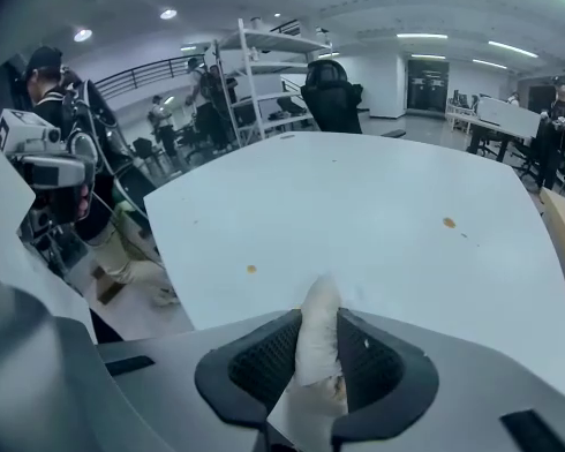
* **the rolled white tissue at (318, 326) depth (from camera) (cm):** 9.4
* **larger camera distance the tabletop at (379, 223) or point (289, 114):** point (289, 114)
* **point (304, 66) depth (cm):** 213.5
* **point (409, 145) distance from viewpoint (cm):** 35.3
